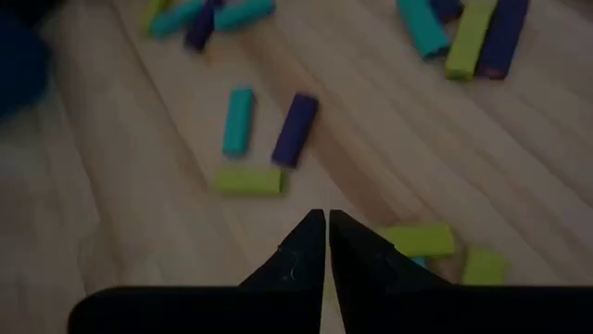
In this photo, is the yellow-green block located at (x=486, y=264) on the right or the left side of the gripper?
Right
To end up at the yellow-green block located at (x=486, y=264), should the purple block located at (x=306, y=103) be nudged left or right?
Right
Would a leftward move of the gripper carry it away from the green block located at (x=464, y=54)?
Yes
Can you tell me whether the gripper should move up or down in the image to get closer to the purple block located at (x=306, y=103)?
Up
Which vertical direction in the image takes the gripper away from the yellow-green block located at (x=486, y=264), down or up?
Up
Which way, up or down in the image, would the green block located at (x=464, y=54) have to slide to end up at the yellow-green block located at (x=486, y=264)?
Down
